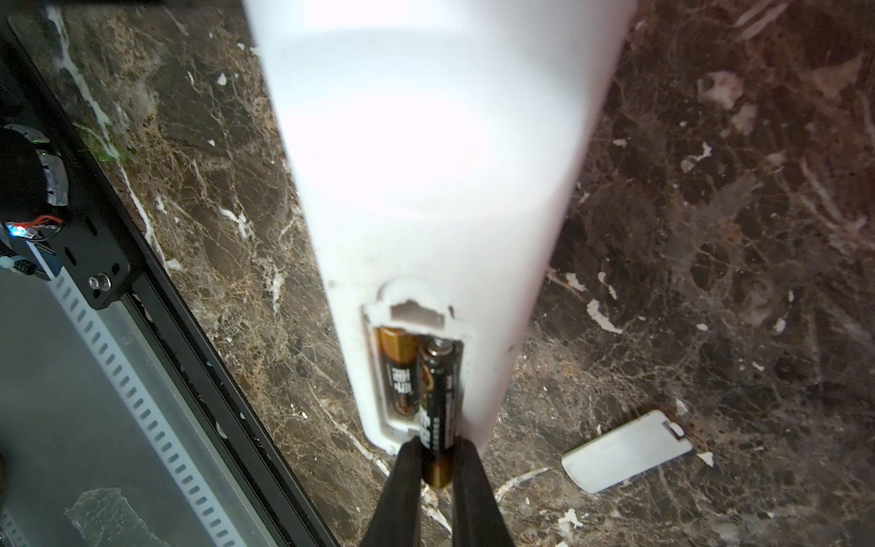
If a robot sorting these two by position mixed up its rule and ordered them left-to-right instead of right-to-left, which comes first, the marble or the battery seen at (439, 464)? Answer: the battery
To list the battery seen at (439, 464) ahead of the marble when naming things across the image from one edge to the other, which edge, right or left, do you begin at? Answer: left
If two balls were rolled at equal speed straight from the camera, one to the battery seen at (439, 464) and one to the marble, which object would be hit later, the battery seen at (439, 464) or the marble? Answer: the marble
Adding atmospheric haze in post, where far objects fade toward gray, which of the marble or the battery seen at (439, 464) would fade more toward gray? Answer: the marble
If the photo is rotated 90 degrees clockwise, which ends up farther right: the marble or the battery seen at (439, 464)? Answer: the marble
